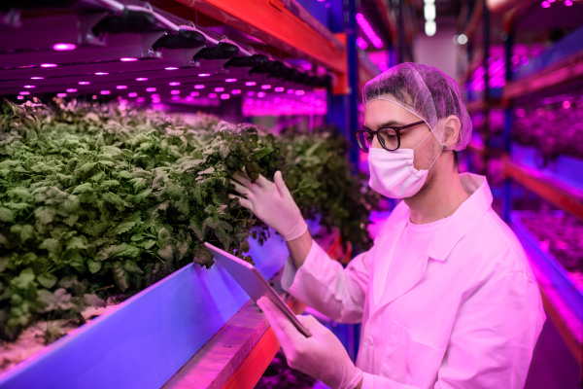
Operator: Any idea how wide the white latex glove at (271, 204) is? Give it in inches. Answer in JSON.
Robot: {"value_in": 3.4}
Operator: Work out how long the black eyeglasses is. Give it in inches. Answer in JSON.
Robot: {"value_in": 5.7}
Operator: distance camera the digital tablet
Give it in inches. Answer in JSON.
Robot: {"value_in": 32.5}
